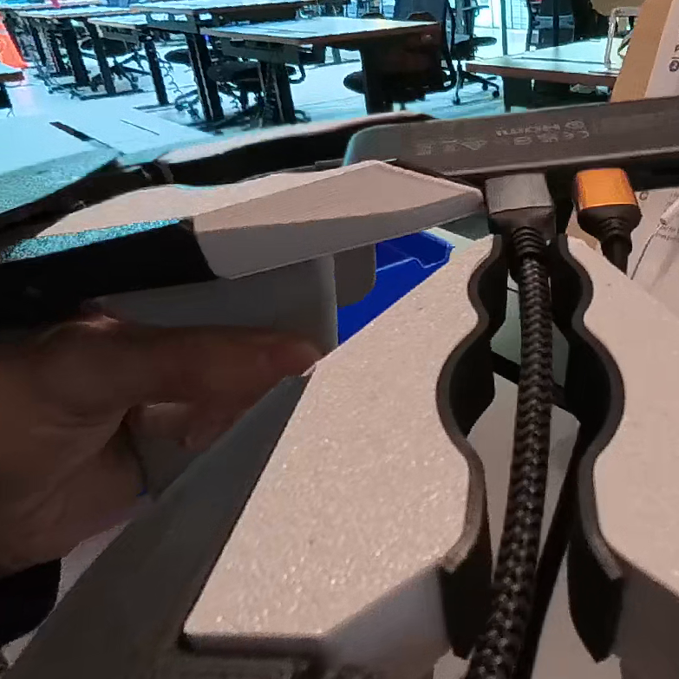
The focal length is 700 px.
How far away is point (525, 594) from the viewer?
98mm

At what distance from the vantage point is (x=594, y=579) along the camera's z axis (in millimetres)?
69

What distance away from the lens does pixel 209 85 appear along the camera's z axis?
477.1 centimetres

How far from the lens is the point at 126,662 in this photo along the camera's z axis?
0.070 metres

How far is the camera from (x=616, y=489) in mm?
73

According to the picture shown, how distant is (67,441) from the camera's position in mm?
215

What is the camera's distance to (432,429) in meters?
0.086

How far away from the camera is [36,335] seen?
208 millimetres
